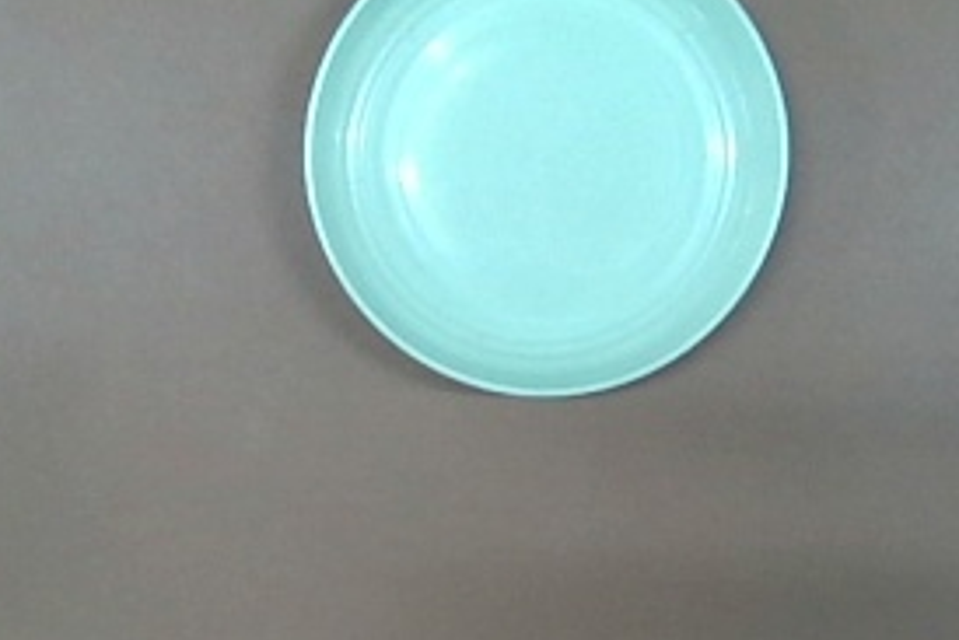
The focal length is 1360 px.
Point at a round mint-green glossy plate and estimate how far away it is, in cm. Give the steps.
Location: (544, 117)
Endpoints: (306, 152), (785, 152)
Apparent span = 785 - 306 = 479 px
Actual span ≈ 19.8 cm
Distance from the camera = focal length · actual span / apparent span = 1360 · 19.8 / 479 = 56.2 cm
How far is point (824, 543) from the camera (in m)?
0.596
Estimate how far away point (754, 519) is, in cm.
59.5
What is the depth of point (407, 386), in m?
0.588
